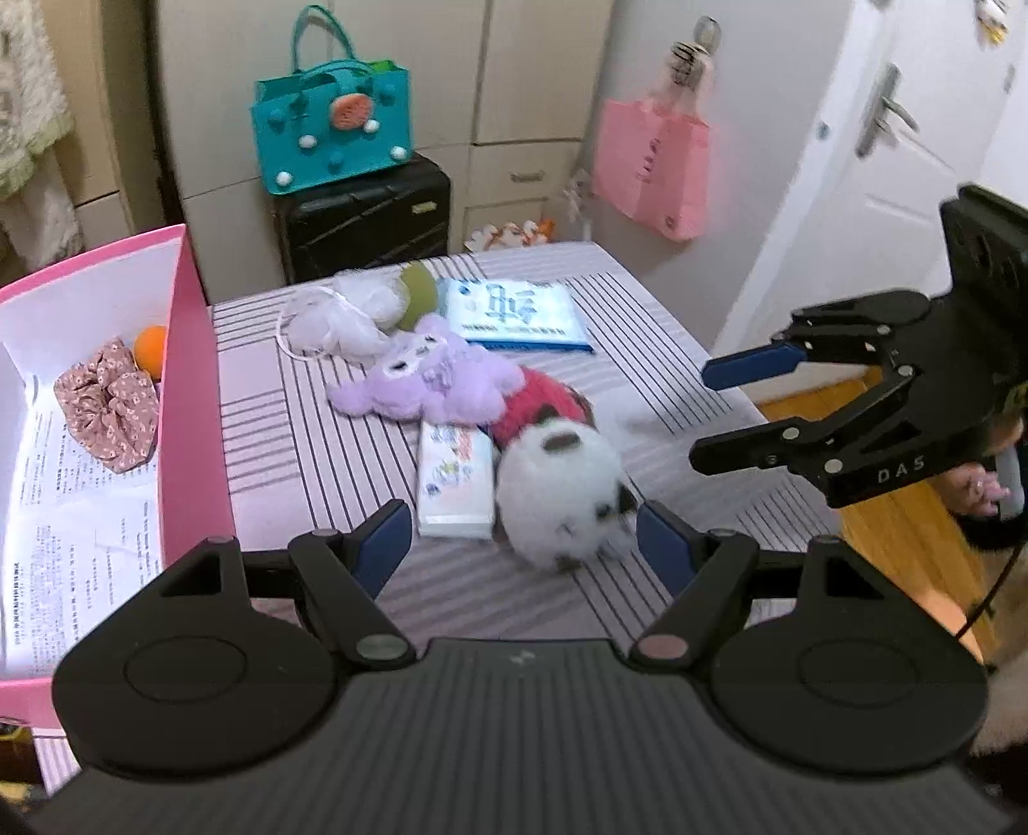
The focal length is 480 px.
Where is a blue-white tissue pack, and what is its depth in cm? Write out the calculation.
Position in the image: (514, 315)
Opposite edges: (439, 313), (577, 316)
Size in pixels = √((577 - 439)² + (316 - 313)²) = 138 px
Physical size ≈ 11.6 cm
Depth = focal length · physical size / size in pixels = 480 · 11.6 / 138 = 40.3 cm
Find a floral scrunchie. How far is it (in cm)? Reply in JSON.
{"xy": [108, 404], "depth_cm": 24.1}
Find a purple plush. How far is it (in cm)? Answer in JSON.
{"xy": [430, 379], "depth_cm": 29.4}
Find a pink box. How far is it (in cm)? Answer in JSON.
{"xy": [187, 385], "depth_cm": 21.6}
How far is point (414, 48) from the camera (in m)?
0.82
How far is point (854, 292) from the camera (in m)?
1.05
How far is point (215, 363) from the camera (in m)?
0.31
